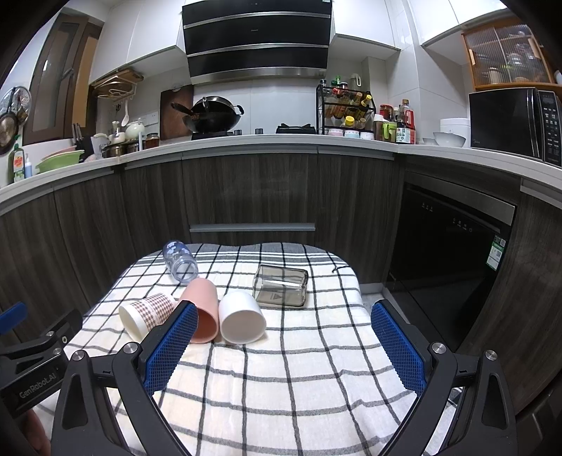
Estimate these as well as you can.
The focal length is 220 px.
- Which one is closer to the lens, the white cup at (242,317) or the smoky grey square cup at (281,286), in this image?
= white cup
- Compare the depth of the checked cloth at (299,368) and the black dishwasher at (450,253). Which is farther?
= black dishwasher
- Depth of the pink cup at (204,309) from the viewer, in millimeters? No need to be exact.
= 273
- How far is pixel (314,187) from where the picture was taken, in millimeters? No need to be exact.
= 882
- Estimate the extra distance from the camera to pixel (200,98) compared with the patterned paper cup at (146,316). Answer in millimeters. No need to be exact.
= 893
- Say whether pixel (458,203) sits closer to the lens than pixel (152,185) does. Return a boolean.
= true
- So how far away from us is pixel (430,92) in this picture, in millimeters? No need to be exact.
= 723
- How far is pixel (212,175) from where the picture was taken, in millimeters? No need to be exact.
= 849
